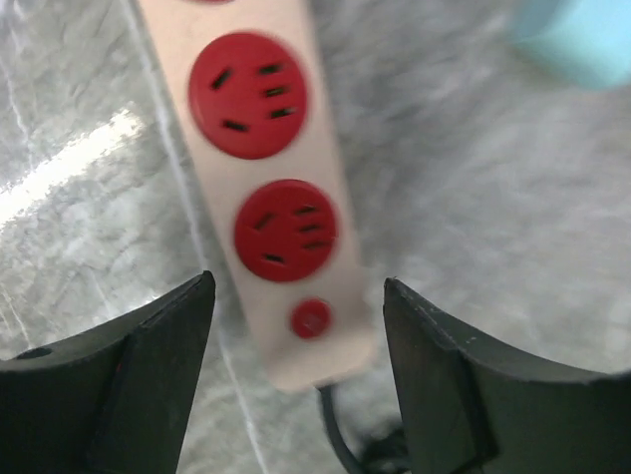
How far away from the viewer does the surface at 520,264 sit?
about 197mm
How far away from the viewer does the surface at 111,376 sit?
about 76mm
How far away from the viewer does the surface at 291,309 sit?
about 143mm
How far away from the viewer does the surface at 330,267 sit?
about 141mm
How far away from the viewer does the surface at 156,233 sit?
about 153mm
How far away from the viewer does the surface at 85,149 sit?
about 139mm
